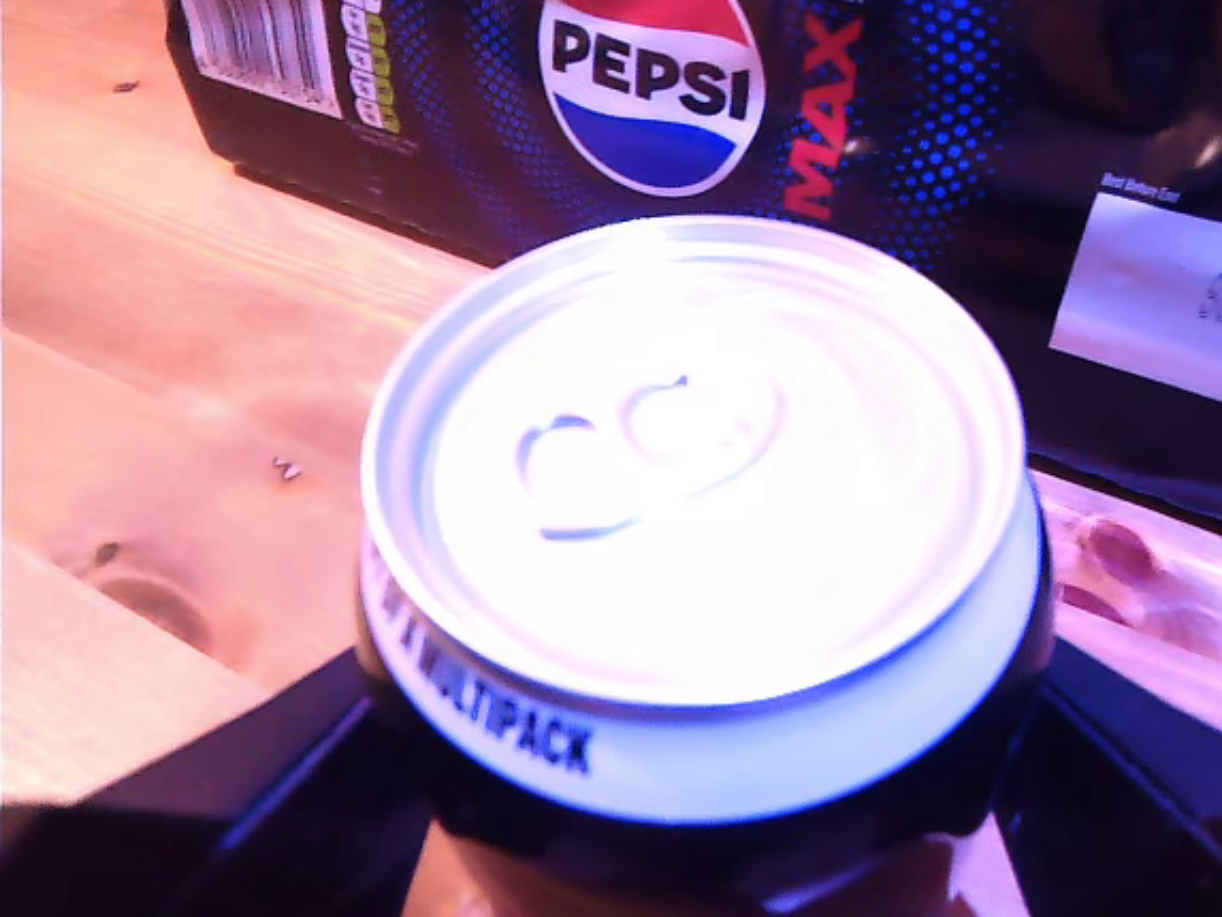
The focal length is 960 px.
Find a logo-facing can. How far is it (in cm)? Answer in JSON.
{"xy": [709, 617], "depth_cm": 6.9}
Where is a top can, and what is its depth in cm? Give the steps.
Pixel: (694, 459)
Edges: (363, 461), (1024, 461)
Size in pixels = 1024 - 363 = 661 px
Physical size ≈ 5.3 cm
Distance from the camera = focal length × physical size / size in pixels = 960 × 5.3 / 661 = 7.7 cm
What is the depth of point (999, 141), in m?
0.184
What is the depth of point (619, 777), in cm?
6.6
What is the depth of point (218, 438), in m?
0.240
